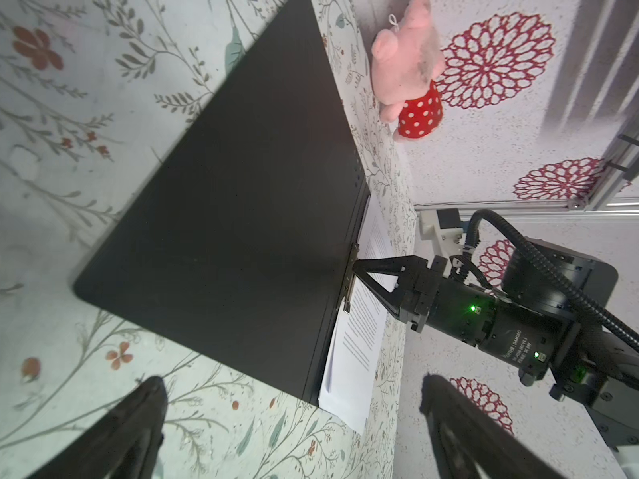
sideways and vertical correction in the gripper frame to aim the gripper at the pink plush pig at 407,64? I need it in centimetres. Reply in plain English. The sideways and vertical offset from the gripper's axis to the pink plush pig at 407,64 is 16.6 centimetres to the right and 12.5 centimetres up.
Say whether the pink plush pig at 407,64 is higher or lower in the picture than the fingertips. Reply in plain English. The pink plush pig at 407,64 is higher in the picture.
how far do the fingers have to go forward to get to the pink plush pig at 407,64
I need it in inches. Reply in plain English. In the pointing direction, the distance still to close between the jaws and the pink plush pig at 407,64 is 15.5 inches.
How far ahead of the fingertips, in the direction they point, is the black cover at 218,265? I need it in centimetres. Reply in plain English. Ignoring sideways offset, the black cover at 218,265 is ahead of the fingertips along the gripper's axis by 9.3 centimetres.
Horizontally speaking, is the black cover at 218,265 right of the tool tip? No.
